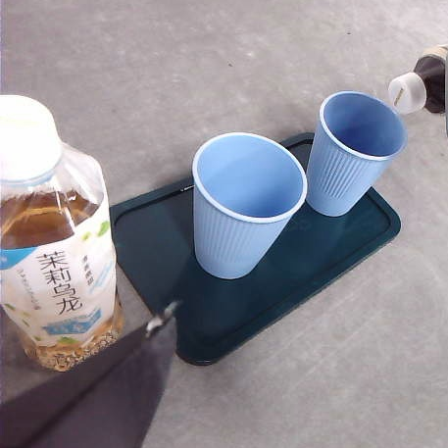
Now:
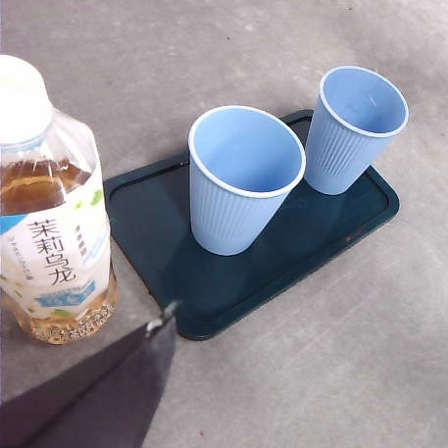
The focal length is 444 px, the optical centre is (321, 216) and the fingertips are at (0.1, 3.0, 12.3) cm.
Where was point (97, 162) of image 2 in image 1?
[104, 193]
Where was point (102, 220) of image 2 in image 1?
[108, 249]
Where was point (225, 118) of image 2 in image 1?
[228, 145]
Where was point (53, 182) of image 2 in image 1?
[61, 213]
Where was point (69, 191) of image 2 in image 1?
[77, 223]
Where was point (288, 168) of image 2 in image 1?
[290, 192]
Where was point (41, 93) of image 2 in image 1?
[50, 130]
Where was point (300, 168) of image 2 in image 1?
[302, 192]
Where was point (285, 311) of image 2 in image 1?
[289, 334]
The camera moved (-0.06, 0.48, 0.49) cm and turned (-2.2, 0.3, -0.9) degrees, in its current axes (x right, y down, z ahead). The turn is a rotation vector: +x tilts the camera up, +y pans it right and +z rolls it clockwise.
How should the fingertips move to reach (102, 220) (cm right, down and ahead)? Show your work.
In image 1: (108, 249)
Lens distortion: small
Without the rotation = (108, 249) rotated by (2.2, -0.3, 0.9) degrees = (105, 229)
Disparity in y = 229 - 220 = 9 px, too small to triangulate
Depth by eye ≈ 23.3 cm
Right of the camera = (x - centre x) × depth / focal length = (102 - 321) × 23.3 / 444 = -11.5 cm
Down from the camera = (y - centre y) × depth / focal length = (220 - 216) × 23.3 / 444 = 0.2 cm
Offset = (right, down, depth) - fingertips = (-11.5, 0.2, 23.3) - (0.1, 3.0, 12.3) = (-11.6, -2.8, 11.0) cm
If I closed now, would that point be between the fingertips? no
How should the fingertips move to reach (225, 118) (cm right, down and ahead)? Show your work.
In image 1: (228, 145)
Lens distortion: small
Without the rotation = (228, 145) rotated by (2.2, -0.3, 0.9) degrees = (226, 126)
Disparity in y = 126 - 118 = 8 px, too small to triangulate
Depth by eye ≈ 33.8 cm
Right of the camera = (x - centre x) × depth / focal length = (225 - 321) × 33.8 / 444 = -7.3 cm
Down from the camera = (y - centre y) × depth / focal length = (118 - 216) × 33.8 / 444 = -7.5 cm
Offset = (right, down, depth) - fingertips = (-7.3, -7.5, 33.8) - (0.1, 3.0, 12.3) = (-7.4, -10.5, 21.5) cm
If I closed now, would that point be between the fingertips? no
